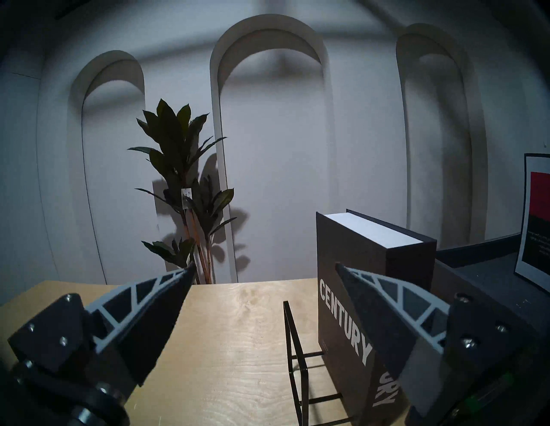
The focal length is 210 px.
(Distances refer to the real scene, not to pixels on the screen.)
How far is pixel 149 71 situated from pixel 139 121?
0.572m

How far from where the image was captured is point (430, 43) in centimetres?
136.5

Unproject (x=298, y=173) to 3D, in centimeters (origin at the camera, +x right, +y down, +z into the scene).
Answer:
(20.9, -29.2, 157.6)

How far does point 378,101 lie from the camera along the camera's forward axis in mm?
1297

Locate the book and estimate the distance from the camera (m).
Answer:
(351,247), 0.191 m

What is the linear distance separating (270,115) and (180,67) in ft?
2.316

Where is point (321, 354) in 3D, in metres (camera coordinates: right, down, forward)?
(0.080, 0.224, 0.305)

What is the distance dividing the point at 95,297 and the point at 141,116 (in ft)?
4.921

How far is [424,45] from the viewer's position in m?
1.374

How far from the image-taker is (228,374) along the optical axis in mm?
312

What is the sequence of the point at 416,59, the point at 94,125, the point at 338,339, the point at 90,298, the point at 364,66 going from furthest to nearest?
1. the point at 94,125
2. the point at 416,59
3. the point at 364,66
4. the point at 90,298
5. the point at 338,339

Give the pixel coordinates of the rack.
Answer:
(309, 356)

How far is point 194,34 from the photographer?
49.31 inches

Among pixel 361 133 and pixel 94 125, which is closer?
pixel 361 133

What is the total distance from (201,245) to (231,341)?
1164 millimetres

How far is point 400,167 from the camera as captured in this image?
1.357 metres

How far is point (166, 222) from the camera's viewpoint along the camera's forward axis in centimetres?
147.4

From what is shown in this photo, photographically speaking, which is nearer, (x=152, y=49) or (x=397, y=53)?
(x=152, y=49)

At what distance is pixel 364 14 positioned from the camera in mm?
1196
